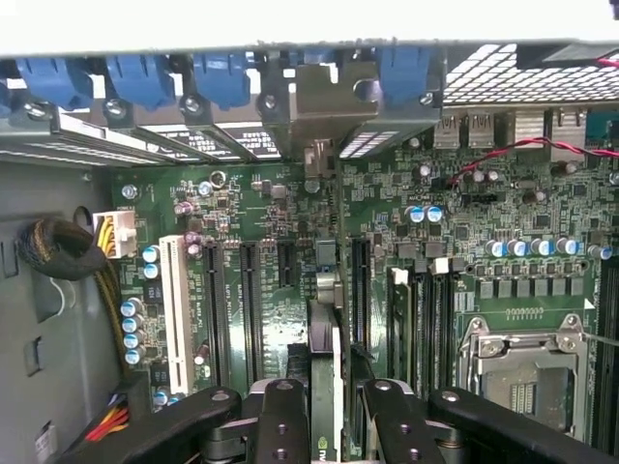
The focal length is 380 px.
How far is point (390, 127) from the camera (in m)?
0.109
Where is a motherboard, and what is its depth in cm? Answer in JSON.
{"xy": [471, 275], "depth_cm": 21.6}
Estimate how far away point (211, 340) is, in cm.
21.4
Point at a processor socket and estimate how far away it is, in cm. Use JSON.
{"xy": [532, 372], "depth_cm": 21.9}
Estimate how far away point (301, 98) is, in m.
0.099
